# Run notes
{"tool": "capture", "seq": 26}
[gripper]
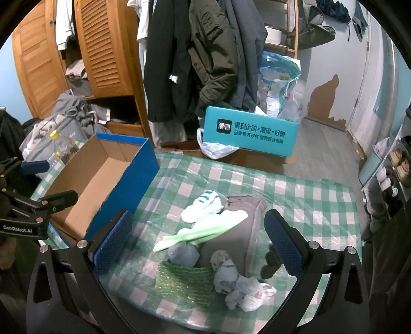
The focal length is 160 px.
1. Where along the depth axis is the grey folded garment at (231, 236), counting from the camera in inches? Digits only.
11.1
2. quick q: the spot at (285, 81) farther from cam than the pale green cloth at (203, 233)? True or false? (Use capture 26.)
true
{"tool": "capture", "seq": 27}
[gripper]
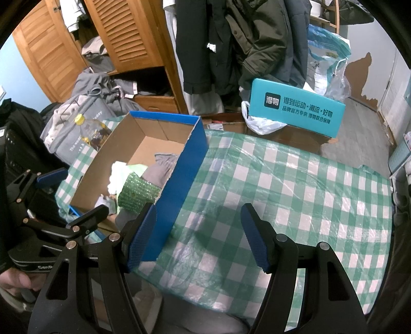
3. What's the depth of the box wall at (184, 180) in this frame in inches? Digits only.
12.7
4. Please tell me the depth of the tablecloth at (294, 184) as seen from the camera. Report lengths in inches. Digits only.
12.7
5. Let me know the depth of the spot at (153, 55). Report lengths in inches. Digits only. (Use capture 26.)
20.0
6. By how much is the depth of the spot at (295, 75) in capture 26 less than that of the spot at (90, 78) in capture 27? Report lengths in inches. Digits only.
11.6
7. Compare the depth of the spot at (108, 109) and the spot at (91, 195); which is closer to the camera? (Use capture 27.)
spot at (91, 195)
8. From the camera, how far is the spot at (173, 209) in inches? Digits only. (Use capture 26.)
14.1
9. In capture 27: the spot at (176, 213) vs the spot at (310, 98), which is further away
spot at (310, 98)
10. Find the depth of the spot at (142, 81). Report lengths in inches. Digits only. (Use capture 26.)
30.0
